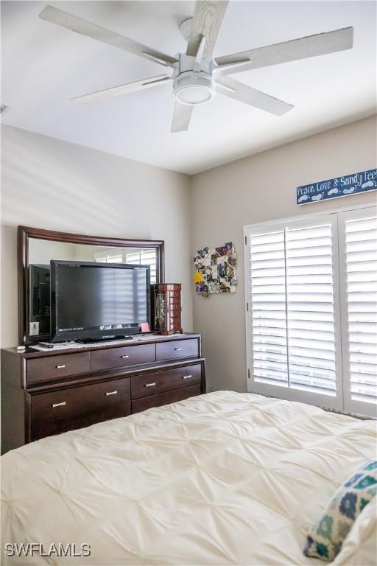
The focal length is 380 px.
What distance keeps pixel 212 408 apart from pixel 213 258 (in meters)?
2.25

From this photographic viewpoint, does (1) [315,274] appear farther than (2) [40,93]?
Yes

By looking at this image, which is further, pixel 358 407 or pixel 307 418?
pixel 358 407

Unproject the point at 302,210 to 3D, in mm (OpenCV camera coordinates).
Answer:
(1013, -646, 3367)

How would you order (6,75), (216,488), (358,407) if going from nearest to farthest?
1. (216,488)
2. (6,75)
3. (358,407)

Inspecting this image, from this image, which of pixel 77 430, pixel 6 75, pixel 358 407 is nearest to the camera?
pixel 77 430

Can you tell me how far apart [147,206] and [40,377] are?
6.93 feet

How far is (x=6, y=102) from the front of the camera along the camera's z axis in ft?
8.76

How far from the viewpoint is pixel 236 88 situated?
6.70 feet

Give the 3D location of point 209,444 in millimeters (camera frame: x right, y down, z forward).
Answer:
(90, 690, 1613)

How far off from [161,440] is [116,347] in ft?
4.82

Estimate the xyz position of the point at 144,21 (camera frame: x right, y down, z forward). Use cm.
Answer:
(-22, -132, 191)

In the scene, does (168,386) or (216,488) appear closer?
(216,488)

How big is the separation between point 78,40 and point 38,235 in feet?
5.14

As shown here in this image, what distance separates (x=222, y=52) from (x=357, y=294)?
1.97 meters

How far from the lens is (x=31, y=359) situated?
8.49ft

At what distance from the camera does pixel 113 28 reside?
1972 mm

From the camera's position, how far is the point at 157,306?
12.5 feet

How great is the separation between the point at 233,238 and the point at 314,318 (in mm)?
1233

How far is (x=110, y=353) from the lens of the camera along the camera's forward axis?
303 centimetres

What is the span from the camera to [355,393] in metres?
2.95

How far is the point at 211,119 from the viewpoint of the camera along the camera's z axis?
3.00 m

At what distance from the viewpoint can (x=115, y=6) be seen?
1.81 metres
